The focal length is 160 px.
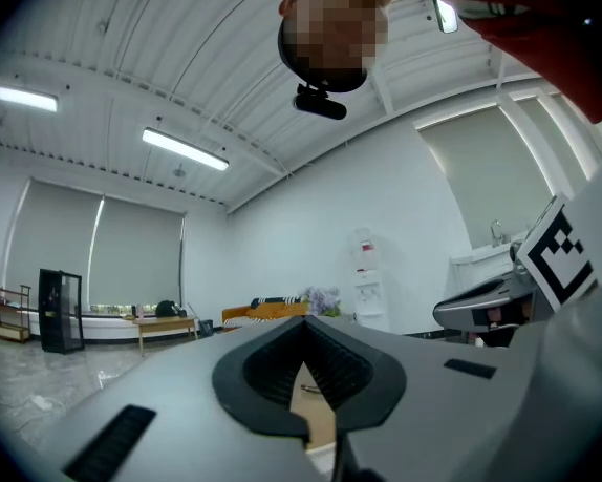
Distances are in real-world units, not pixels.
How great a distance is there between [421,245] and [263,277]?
2442 mm

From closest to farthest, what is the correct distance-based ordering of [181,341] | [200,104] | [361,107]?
[200,104]
[361,107]
[181,341]

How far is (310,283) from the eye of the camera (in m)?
2.228

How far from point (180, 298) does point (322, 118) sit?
3963 millimetres

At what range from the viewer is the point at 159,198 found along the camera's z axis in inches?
98.34

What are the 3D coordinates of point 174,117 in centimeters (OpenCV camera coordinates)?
(-142.6, -138.1, 121.9)

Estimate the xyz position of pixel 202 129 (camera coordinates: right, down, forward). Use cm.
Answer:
(-118.1, -132.8, 148.9)

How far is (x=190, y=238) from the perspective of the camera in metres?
2.941

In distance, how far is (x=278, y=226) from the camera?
108.39 inches

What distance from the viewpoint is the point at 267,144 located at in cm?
218.5

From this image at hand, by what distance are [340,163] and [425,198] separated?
1.283 metres

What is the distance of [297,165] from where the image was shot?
2.436 meters

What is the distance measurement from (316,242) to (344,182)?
3.108 ft

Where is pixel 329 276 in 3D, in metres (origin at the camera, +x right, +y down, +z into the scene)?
(0.383, 0.477, 2.073)

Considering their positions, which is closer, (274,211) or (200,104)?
(200,104)

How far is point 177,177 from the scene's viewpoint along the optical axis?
239.8cm

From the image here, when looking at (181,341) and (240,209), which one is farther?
(240,209)

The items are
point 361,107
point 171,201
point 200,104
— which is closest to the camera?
point 200,104

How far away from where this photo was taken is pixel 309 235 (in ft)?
7.698

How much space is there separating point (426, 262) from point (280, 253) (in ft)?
6.778

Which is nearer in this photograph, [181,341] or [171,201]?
[181,341]

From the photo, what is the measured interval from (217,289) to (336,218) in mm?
2846

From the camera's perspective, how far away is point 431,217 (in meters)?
1.445
